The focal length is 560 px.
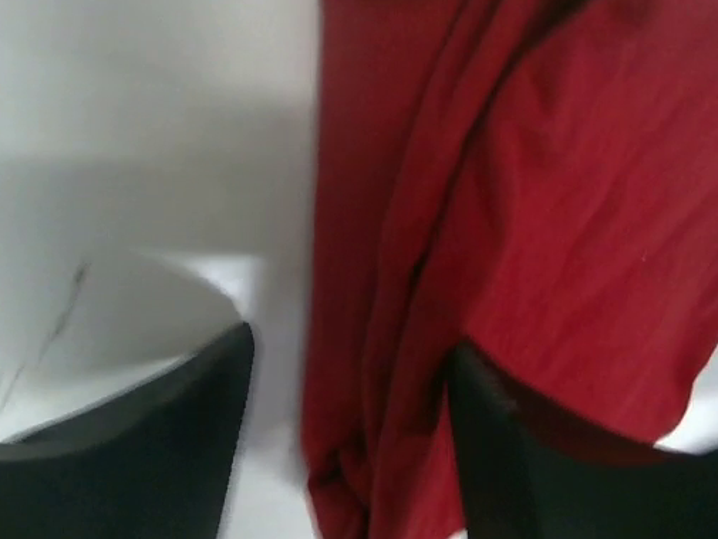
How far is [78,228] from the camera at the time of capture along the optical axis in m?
0.12

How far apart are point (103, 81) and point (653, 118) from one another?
0.16m

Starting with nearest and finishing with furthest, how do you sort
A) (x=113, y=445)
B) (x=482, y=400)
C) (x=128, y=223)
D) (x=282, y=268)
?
(x=113, y=445) < (x=482, y=400) < (x=128, y=223) < (x=282, y=268)

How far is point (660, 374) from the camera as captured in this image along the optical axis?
0.25 metres

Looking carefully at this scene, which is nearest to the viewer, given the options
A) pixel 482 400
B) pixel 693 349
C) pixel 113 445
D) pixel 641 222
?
pixel 113 445

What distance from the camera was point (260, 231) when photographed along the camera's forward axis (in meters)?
0.14

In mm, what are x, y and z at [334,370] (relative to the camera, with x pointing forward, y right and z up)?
(156, -7, -28)

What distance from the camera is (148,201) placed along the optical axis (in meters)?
0.12

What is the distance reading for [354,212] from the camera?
14.2 centimetres

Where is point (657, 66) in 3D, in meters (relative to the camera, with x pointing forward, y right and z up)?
(0.167, 0.091, 0.062)

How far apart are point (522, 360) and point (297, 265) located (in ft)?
0.29

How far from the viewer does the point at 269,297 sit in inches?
5.94

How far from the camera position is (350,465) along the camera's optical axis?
16.2 centimetres

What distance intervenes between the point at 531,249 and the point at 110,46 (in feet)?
0.40

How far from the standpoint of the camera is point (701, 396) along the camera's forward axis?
1.167 ft

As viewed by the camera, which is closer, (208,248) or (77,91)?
(77,91)

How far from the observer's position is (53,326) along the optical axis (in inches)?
4.89

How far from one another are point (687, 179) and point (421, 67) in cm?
13.0

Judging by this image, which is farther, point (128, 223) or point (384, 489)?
point (384, 489)

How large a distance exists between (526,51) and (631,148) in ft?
0.20

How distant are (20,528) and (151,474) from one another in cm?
2.8

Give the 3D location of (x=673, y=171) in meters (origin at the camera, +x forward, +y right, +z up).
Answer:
(0.196, 0.112, 0.035)

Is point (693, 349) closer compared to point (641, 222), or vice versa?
point (641, 222)
